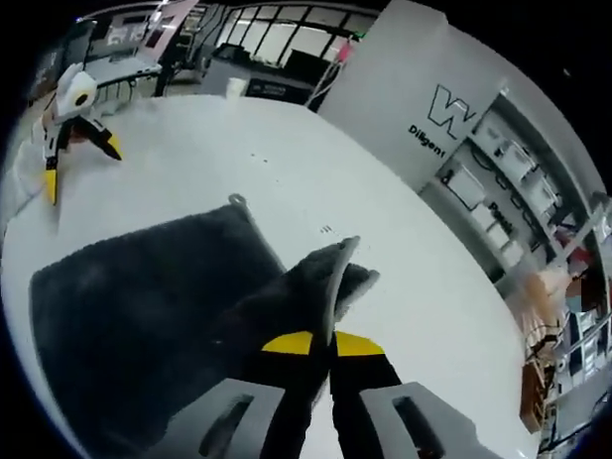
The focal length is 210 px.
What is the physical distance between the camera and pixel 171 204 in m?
0.252

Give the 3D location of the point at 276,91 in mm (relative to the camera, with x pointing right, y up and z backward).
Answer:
(-359, 1572, -1999)

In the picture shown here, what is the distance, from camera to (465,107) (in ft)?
4.944

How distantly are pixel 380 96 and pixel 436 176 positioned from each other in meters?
1.238

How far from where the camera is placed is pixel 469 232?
179.2cm

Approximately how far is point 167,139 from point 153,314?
36.6cm

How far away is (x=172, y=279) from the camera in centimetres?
18.0

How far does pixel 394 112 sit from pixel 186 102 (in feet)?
7.689

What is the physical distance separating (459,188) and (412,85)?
1340mm

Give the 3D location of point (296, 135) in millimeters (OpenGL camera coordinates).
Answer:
(-34, 297, -613)

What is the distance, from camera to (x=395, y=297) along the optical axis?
317 mm

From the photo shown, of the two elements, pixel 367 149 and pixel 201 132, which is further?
pixel 367 149

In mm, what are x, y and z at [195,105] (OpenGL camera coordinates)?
(-351, 390, -507)

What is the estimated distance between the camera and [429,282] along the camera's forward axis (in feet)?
1.296

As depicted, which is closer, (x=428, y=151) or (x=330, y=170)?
(x=330, y=170)

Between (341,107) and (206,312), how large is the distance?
285.7 centimetres

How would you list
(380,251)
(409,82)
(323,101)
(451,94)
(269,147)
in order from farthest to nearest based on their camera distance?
1. (323,101)
2. (409,82)
3. (451,94)
4. (269,147)
5. (380,251)

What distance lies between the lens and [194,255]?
210 mm

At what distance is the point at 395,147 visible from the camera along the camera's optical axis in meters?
2.228

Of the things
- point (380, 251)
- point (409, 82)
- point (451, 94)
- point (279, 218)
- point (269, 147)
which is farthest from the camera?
point (409, 82)

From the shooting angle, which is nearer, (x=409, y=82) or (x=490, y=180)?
(x=490, y=180)

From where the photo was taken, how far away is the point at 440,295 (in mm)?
379

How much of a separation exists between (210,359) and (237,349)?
28mm
